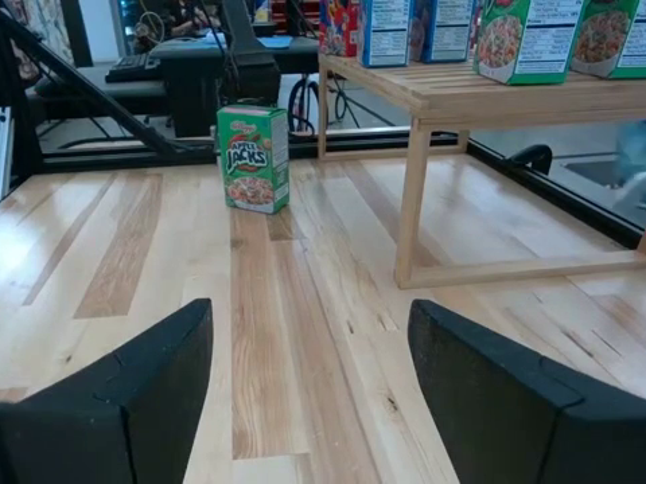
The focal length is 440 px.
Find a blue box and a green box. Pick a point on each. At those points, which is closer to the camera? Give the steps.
Blue box: at (382, 39), depth ≈ 43.3 cm
Green box: at (526, 39), depth ≈ 30.8 cm
Comparison: 30.8 < 43.3
Closer: green box
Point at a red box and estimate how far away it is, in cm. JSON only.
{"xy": [343, 47], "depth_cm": 56.1}
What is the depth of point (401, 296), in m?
0.384
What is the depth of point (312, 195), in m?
0.598
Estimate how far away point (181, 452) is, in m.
0.082
